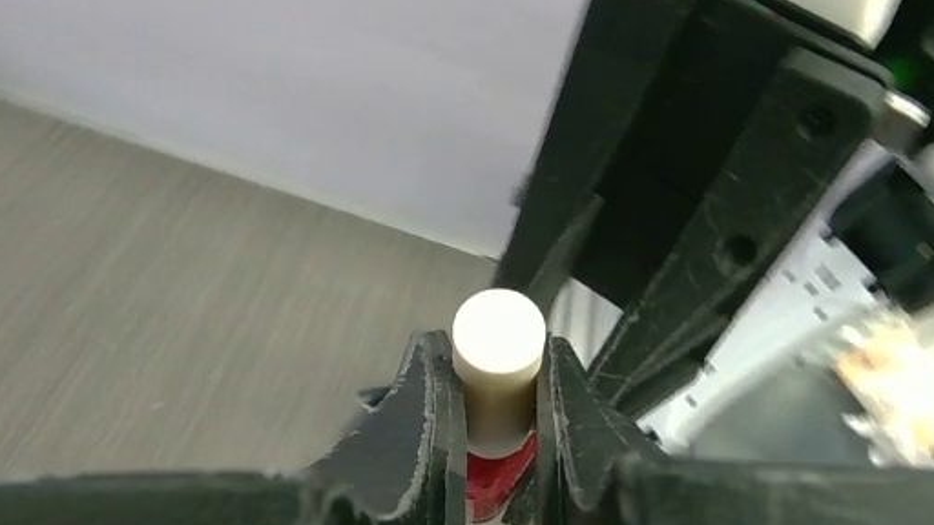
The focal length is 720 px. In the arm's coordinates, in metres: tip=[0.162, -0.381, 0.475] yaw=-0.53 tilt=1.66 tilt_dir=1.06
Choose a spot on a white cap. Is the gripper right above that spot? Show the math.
White cap: pixel (498, 350)
Going straight down, the gripper lands: below the image
Error right in the image ≈ -0.008 m
Error up in the image ≈ -0.024 m (measured in the arm's xy plane; from this camera angle, the point appears above the landing spot)
Image right, in the arm's axes = (cos(yaw), sin(yaw)) = (cos(-0.53), sin(-0.53)) = (0.863, -0.506)
Image up, in the arm's axes = (-sin(yaw), cos(yaw)) = (0.506, 0.863)
Move = error right × image right + error up × image up = -0.008 × (0.863, -0.506) + (-0.024) × (0.506, 0.863) = (-0.019, -0.017) m
New position = tip + move = (0.162, -0.381) + (-0.019, -0.017) = (0.143, -0.398) m
Distance to move = √((-0.019)² + (-0.017)²) = 0.025 m
Lined up (within 0.02 m)? 0.025 ≥ 0.02, so no
